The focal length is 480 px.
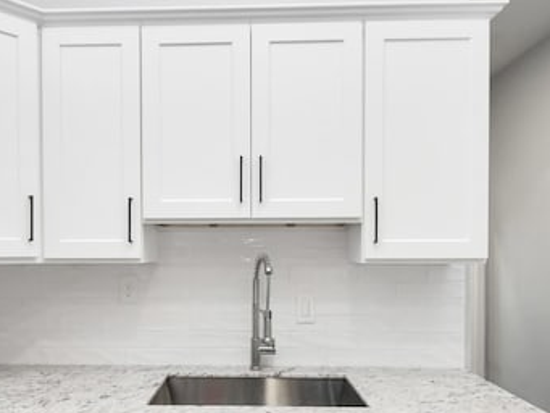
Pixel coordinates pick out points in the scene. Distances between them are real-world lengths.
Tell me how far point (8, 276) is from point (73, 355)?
47cm

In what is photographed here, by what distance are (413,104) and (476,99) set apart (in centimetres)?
23

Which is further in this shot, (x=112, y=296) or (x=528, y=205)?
(x=528, y=205)

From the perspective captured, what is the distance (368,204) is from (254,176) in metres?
0.44

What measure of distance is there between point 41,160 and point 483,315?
3822 millimetres

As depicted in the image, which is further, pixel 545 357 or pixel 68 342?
pixel 545 357

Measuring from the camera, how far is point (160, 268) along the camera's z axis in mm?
2124

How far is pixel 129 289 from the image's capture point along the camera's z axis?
2108 mm

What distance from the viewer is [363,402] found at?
166 centimetres

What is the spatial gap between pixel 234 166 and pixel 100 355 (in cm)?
105

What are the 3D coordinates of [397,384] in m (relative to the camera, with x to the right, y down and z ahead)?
(0.47, 0.69, 1.84)

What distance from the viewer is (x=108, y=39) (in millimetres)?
1884

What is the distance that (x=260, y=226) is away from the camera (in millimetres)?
2158

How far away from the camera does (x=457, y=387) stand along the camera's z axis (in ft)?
5.96

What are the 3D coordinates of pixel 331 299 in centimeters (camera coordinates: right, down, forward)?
(25, 42, 214)

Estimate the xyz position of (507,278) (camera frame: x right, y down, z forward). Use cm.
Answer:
(184, 59, 396)

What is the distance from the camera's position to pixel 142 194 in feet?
6.01

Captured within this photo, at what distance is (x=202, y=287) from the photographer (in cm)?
213

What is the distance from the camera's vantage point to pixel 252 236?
2157 mm

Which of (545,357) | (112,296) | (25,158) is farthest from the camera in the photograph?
(545,357)

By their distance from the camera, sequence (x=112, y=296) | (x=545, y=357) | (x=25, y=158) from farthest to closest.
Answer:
(x=545, y=357) → (x=112, y=296) → (x=25, y=158)

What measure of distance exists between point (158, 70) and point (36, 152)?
563mm

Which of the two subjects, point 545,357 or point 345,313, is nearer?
point 345,313
